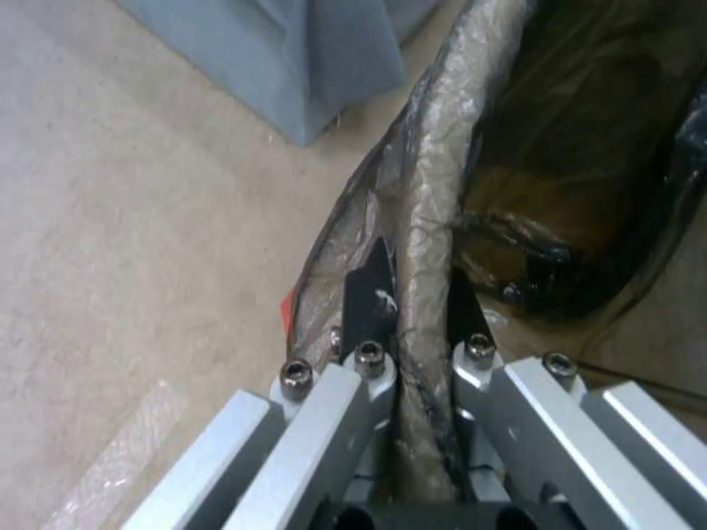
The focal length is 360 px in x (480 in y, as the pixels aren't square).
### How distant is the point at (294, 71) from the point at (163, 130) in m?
0.253

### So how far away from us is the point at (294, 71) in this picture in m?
0.496

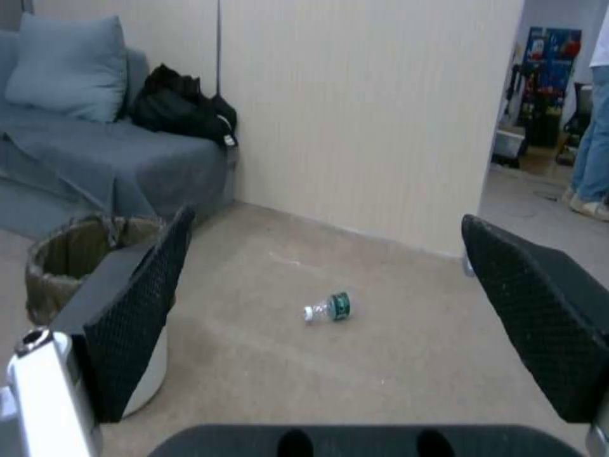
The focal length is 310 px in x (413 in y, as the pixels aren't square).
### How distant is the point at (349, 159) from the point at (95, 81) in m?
1.260

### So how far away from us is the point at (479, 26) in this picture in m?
1.246

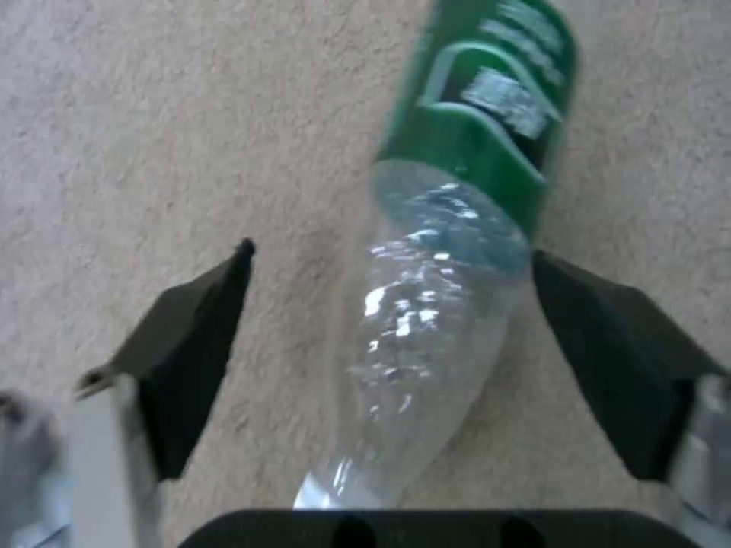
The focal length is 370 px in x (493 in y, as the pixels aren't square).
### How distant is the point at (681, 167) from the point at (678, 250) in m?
0.025

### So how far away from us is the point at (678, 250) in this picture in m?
0.135

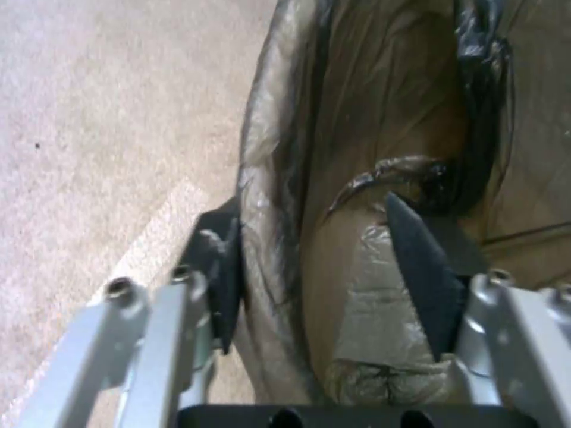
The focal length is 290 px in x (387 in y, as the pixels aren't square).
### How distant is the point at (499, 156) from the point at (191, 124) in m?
0.359

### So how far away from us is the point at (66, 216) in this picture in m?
0.364

